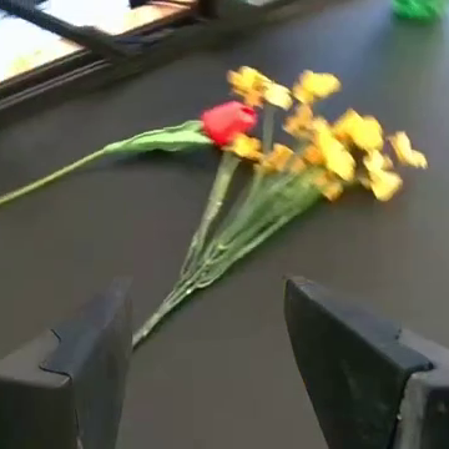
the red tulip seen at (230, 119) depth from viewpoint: 14 in
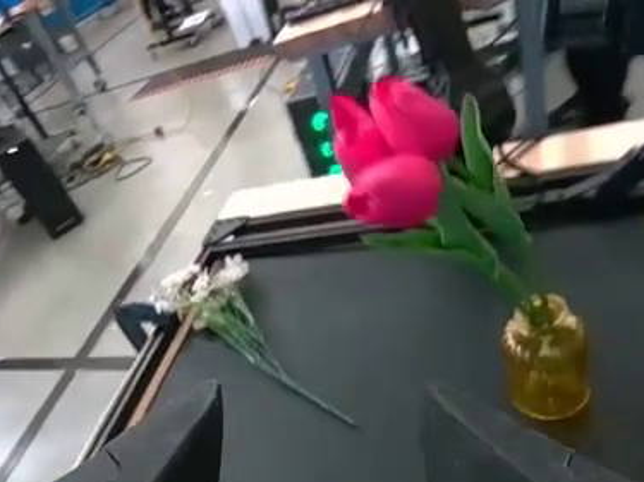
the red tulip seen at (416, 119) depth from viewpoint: 10 in
